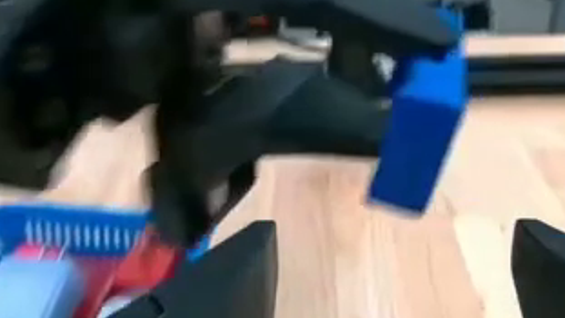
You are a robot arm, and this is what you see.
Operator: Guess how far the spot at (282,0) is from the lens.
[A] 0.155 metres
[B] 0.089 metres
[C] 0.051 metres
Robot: A
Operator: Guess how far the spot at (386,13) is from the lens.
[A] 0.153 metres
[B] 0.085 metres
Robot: A
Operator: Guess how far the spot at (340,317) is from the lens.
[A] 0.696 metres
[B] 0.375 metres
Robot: B
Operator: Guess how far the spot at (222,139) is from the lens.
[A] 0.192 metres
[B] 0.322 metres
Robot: A
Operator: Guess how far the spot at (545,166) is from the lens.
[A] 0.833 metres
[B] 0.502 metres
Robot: B
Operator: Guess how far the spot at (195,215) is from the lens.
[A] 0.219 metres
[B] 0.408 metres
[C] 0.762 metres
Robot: A
